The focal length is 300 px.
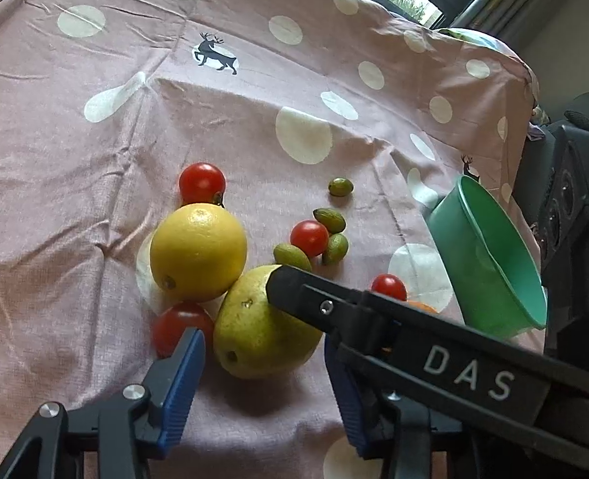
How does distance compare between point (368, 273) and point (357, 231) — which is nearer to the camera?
point (368, 273)

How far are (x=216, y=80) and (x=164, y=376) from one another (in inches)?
12.32

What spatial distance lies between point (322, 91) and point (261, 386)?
0.429 meters

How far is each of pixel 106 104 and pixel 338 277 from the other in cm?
25.5

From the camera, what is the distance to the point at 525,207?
2.152 ft

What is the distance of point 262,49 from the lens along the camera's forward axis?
0.406 metres

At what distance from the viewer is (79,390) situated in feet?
0.283

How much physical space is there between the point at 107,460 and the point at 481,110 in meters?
0.834

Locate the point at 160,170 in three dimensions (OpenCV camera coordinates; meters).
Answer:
(-0.095, -0.051, 0.195)

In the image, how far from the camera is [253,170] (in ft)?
0.824

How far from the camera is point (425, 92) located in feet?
1.947

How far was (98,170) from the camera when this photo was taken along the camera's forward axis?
151mm

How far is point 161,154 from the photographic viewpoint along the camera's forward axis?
0.201m

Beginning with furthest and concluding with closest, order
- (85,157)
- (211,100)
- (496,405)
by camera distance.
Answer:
(211,100)
(85,157)
(496,405)

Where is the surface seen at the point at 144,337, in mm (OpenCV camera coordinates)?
(-75, 49, 131)

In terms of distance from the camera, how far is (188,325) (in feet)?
0.426

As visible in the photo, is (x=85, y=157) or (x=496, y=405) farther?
(x=85, y=157)

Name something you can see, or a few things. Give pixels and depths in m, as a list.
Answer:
- yellow lemon [198,253]: 0.133 m
